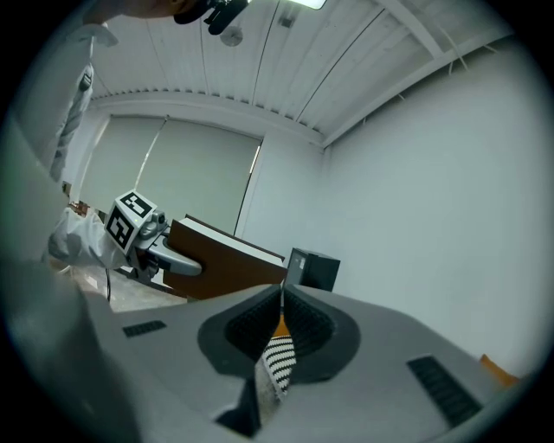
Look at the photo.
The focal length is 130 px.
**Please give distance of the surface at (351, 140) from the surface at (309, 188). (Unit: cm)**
92 centimeters

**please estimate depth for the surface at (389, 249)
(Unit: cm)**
81 centimeters

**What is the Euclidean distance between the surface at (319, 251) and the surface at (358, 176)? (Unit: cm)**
102 centimeters

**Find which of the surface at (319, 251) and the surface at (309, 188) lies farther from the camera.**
The surface at (309, 188)

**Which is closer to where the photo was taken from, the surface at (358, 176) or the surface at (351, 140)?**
The surface at (358, 176)

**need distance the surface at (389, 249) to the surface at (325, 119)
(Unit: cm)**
195 centimeters

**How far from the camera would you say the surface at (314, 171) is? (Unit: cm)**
199 centimeters

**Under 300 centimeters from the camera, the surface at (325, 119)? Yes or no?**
Yes

